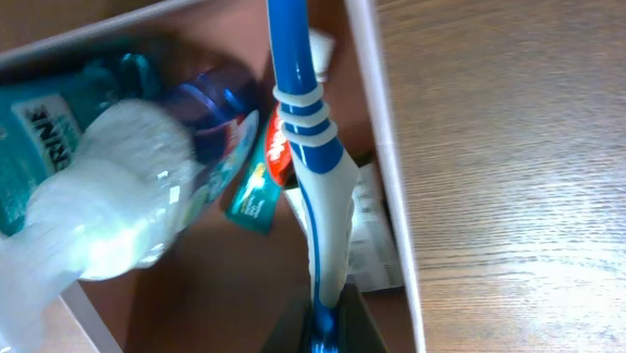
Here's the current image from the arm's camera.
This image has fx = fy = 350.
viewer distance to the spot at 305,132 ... 0.07 meters
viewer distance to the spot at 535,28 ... 0.18 meters
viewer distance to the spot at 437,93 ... 0.20 meters
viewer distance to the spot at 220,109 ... 0.17 meters
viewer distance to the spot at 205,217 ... 0.27 meters
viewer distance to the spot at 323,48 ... 0.18 meters
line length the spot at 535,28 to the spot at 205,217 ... 0.24 meters
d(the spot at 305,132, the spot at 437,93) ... 0.15 meters
